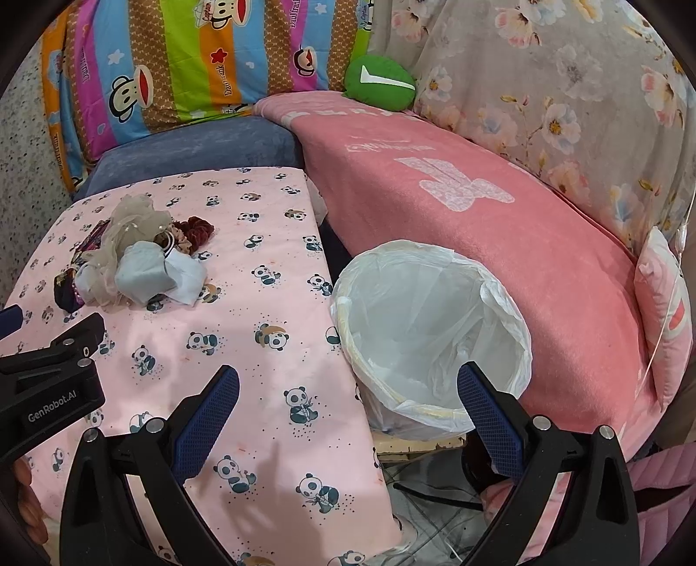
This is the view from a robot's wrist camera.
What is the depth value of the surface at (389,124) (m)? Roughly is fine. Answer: 0.80
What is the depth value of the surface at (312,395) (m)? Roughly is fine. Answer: 0.23
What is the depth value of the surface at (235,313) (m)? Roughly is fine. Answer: 0.28
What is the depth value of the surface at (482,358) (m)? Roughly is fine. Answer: 0.36
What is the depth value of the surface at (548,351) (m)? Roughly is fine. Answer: 0.30
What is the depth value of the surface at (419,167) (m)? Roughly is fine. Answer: 0.54
